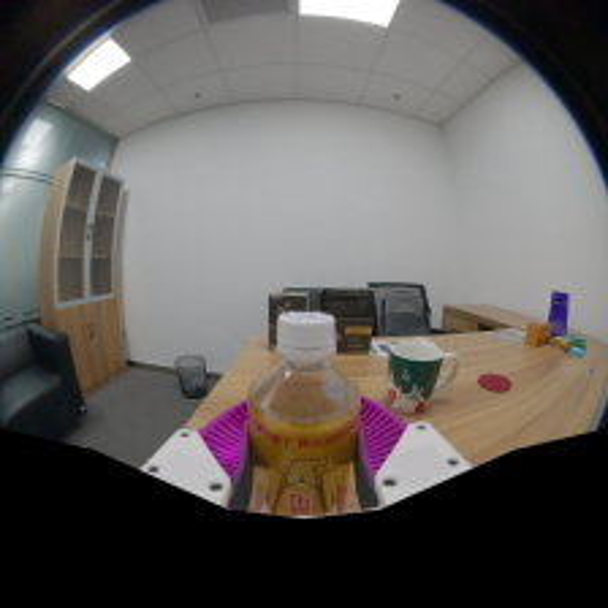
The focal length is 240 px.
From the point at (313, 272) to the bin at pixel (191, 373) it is 1.2 m.
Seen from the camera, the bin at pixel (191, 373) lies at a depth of 1.5 m.
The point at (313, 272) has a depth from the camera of 1.8 m.
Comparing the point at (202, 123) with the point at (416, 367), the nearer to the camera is the point at (416, 367).
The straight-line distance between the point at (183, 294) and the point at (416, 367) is 1.9 m.
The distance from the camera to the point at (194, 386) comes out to 1.5 m.
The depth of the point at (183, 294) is 1.8 m.
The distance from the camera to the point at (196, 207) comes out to 1.7 m.
